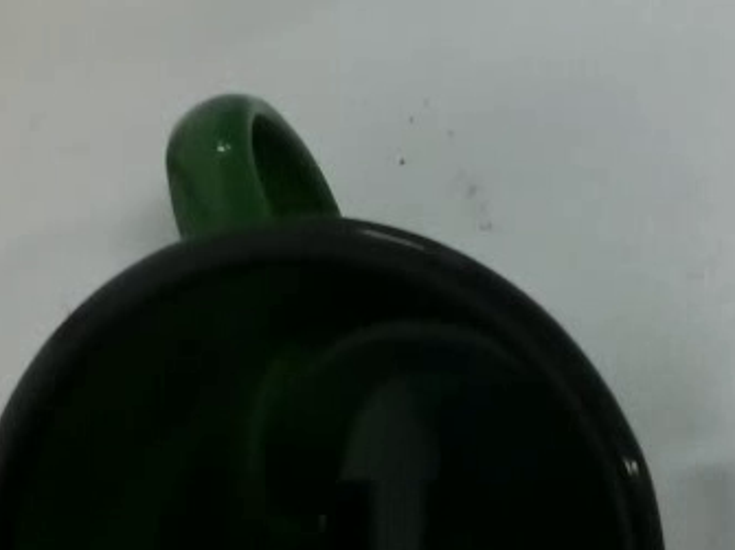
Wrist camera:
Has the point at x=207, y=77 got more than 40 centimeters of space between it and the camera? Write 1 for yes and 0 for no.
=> 0
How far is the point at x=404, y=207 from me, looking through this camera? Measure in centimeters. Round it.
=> 24 centimeters.
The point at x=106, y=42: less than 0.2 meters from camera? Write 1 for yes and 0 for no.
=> 0
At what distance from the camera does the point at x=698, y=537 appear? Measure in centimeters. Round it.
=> 23 centimeters.
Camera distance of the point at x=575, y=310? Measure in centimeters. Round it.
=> 24 centimeters.
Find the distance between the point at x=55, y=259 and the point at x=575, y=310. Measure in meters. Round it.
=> 0.10 meters.
